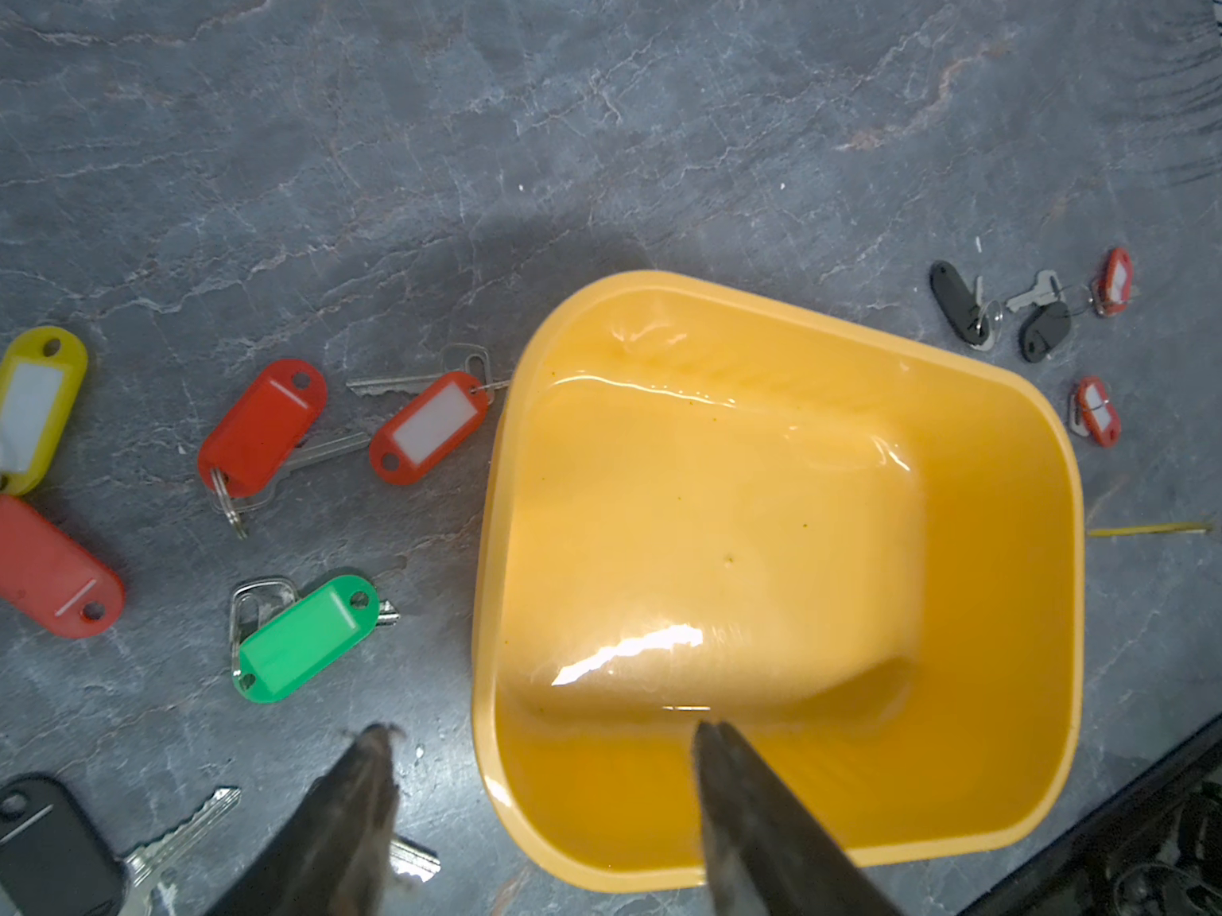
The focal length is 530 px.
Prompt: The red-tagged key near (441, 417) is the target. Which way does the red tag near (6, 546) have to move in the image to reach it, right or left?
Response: right

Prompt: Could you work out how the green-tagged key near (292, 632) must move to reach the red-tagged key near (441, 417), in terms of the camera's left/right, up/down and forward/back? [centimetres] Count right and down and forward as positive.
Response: (4.5, -6.7, 2.3)

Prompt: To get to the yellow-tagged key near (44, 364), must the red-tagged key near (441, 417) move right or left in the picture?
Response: left

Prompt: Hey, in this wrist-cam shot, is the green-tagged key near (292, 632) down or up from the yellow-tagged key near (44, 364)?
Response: down

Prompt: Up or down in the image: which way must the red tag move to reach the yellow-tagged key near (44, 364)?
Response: up

